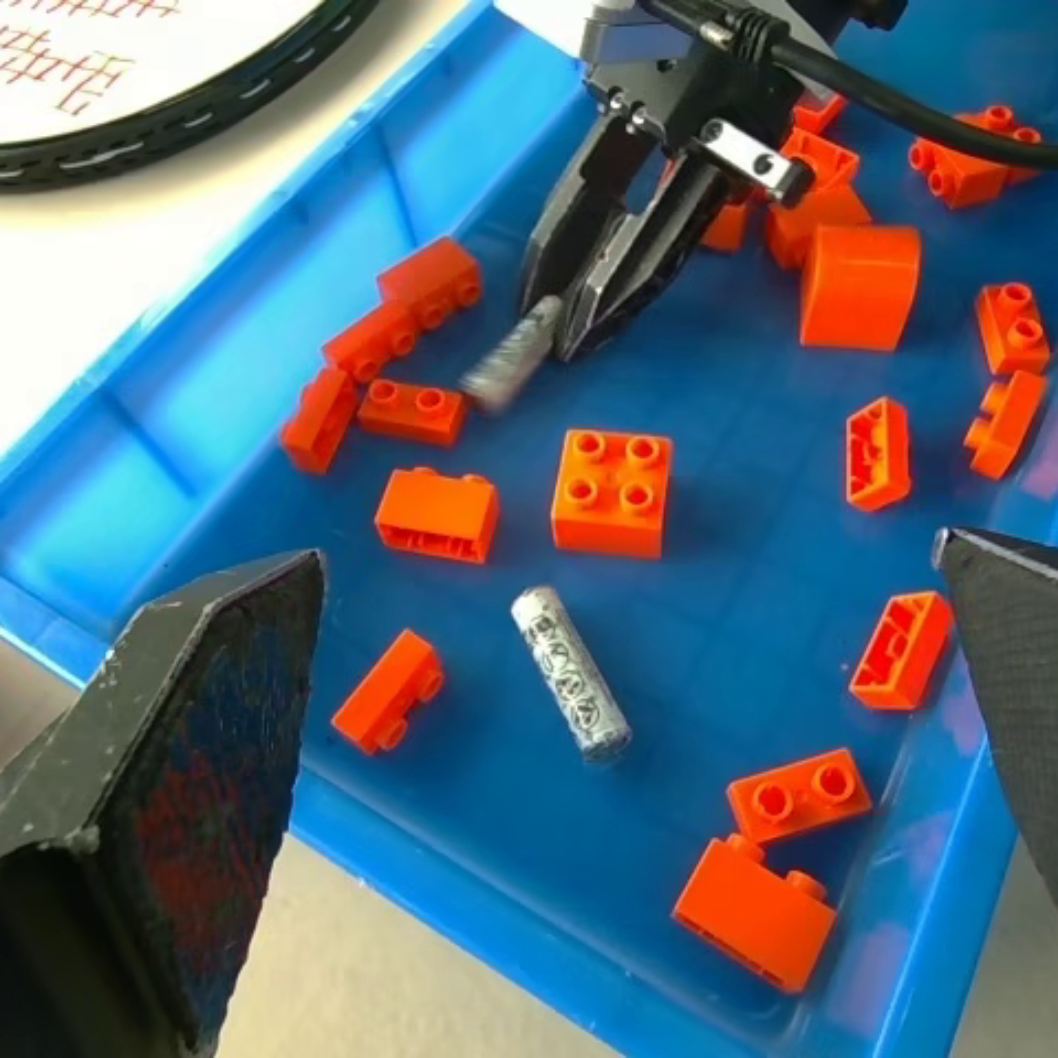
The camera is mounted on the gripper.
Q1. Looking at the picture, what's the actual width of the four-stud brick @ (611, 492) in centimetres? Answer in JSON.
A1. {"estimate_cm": 2.9}

